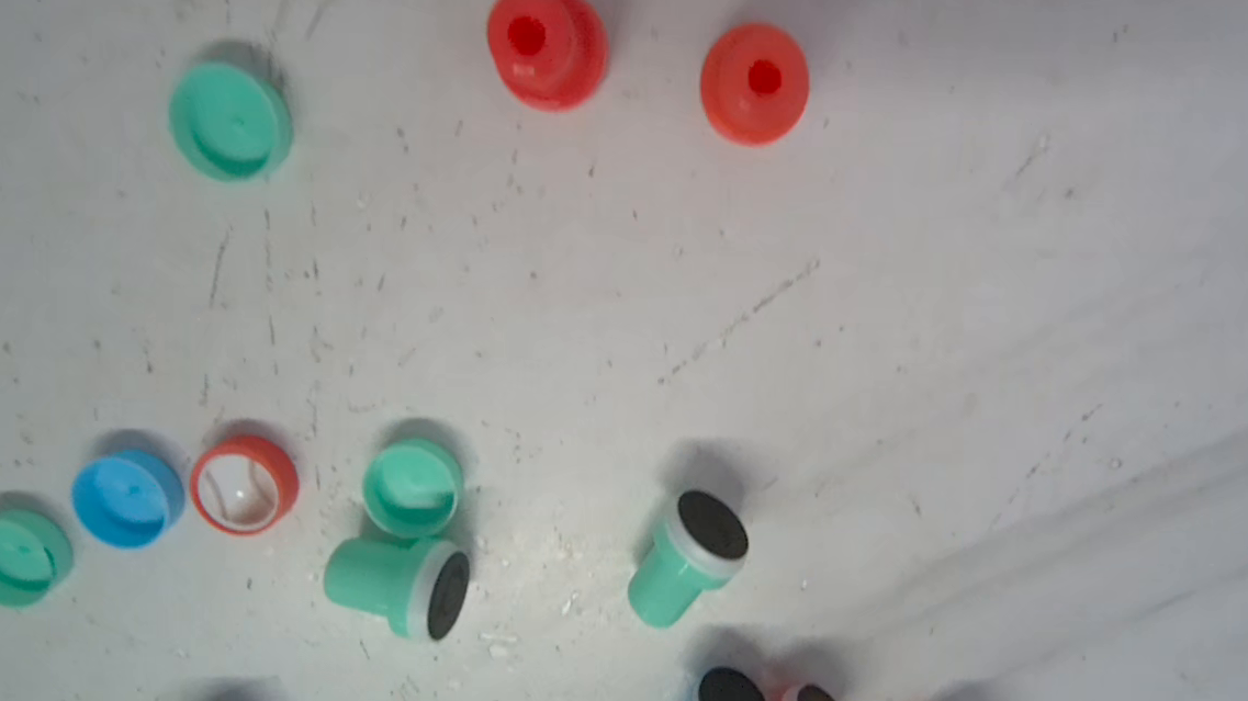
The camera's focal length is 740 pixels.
Which way should the camera pan to bring the blue cap at (128, 490) to the middle of the frame: right or left?
=> Left
Suppose the green cap at (11, 551) gets flicked horizontally so it crosses the whole picture before leaving. Does it go left or right?
=> Right
Drag the green cap at (11, 551) horizontally toward the nearest side edge of the frame. Which of its sides is at the front, right or left?
=> Left
